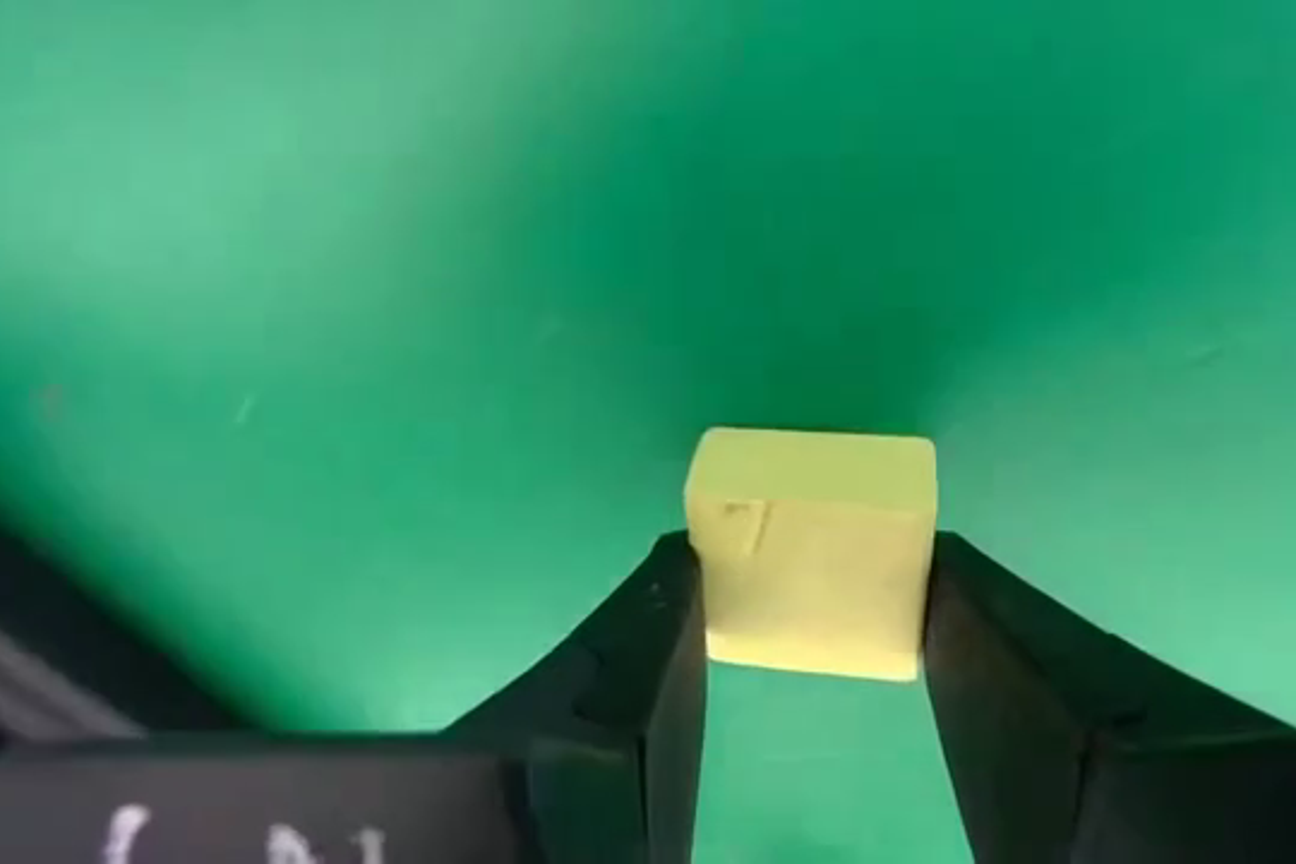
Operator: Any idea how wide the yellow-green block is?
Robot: 2.9 centimeters
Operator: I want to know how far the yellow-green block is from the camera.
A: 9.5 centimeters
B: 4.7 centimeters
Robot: A
